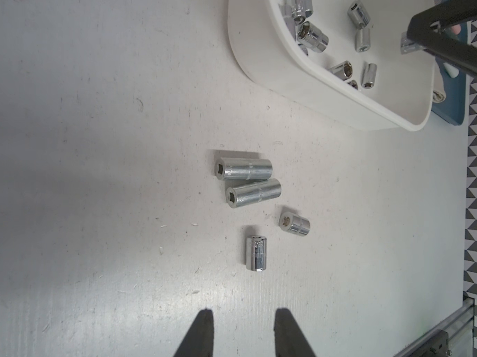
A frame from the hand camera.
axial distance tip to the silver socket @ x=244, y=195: 0.098 metres
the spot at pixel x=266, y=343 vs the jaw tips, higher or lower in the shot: lower
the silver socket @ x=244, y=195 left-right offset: 0.013 metres to the right
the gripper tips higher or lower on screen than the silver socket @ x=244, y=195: lower
